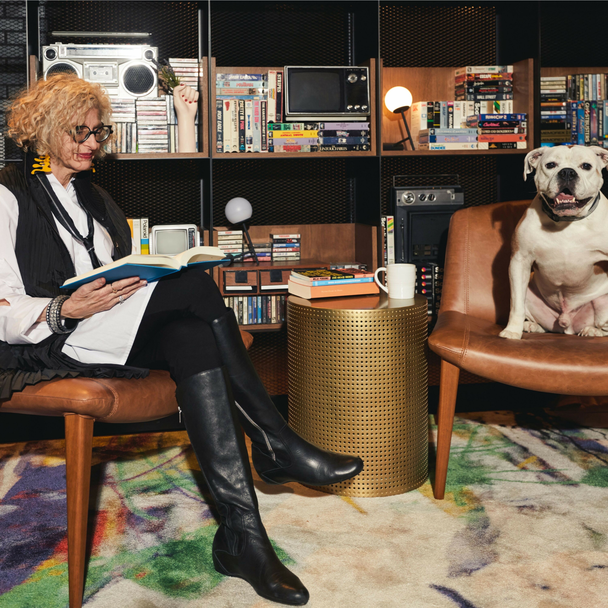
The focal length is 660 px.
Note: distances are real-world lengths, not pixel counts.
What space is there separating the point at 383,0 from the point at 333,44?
0.40 m

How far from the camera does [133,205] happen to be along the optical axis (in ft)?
9.71

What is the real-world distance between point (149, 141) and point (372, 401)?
1.44 metres

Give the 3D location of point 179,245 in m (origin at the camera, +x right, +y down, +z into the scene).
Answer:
(-0.53, -0.25, 2.77)

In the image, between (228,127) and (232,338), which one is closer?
(232,338)

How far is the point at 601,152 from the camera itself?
2014 millimetres

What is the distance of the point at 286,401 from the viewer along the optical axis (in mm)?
2961

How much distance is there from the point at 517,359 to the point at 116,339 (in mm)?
1064

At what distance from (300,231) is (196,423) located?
67.3 inches

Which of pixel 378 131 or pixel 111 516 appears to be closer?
pixel 111 516

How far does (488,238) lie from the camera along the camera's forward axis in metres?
2.34

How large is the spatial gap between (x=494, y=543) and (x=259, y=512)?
612mm

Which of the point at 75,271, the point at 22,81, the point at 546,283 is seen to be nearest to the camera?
the point at 75,271

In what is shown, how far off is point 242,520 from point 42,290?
0.79 meters

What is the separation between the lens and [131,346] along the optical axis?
165 centimetres

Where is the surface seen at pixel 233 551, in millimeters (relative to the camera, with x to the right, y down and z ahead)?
(-163, 572, 1521)

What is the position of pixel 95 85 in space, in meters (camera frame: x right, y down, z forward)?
(-0.63, -0.66, 2.00)

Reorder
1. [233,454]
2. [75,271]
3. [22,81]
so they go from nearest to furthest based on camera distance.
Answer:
[233,454] < [75,271] < [22,81]

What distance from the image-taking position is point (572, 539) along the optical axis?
1.70 m

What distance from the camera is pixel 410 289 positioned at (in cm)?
217

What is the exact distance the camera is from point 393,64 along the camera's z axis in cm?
308

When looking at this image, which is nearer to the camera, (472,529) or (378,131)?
(472,529)

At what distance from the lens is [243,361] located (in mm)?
1688
